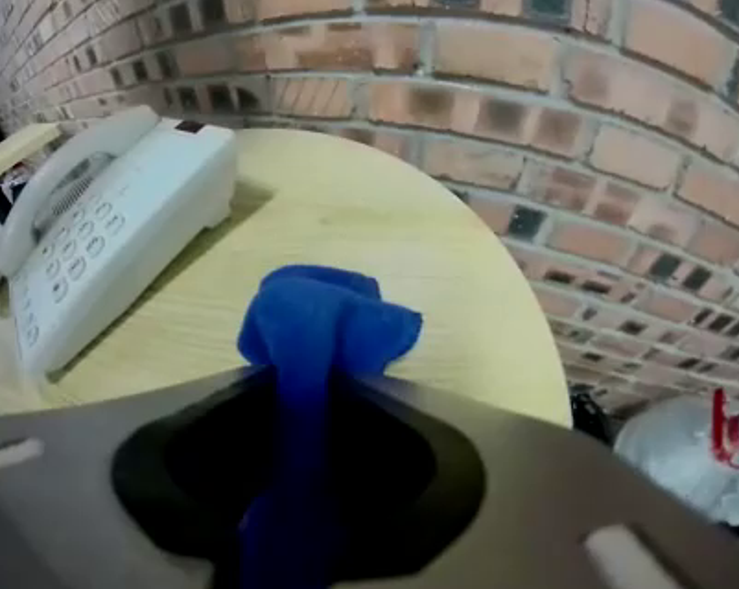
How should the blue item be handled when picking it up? Pinch a raised fold of it gently and lift slowly so it doesn't snag or drag.
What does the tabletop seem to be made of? Light wood or wood-look laminate
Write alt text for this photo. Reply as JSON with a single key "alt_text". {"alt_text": "A gripper with a blue cloth over a light tabletop, beside a white corded-style phone, with a brick wall behind"}
How far are the spot at (168, 282) and the phone at (100, 229) from each other? I need it in centimetres. Just the number. 6.1
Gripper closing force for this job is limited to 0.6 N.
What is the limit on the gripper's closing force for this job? The gripper's closing force is limited to 0.6 N.
